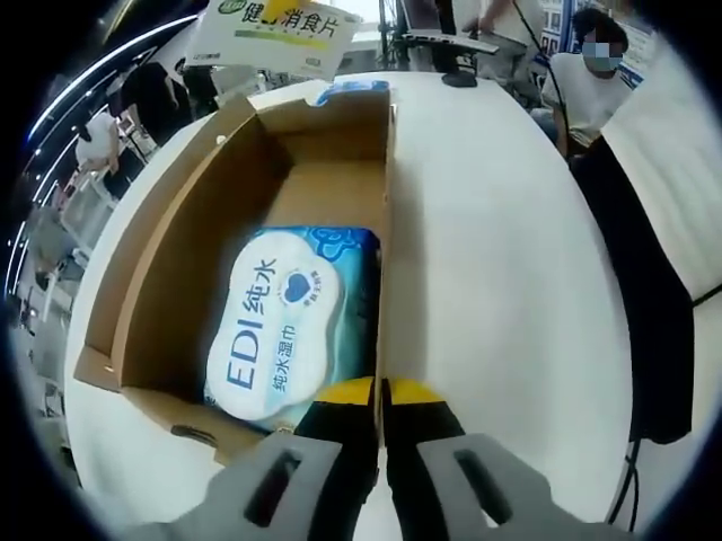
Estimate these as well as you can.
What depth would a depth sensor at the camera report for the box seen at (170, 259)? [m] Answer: Somewhere near 0.120 m.
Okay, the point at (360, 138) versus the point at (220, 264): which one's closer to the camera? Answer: Pretty sure it's the point at (220, 264).
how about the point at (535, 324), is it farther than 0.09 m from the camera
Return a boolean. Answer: true
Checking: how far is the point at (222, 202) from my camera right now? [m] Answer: About 0.172 m.
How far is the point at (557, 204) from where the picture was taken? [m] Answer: Its depth is about 0.214 m.
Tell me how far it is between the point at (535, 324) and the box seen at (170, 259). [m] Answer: It comes to 0.278 m.
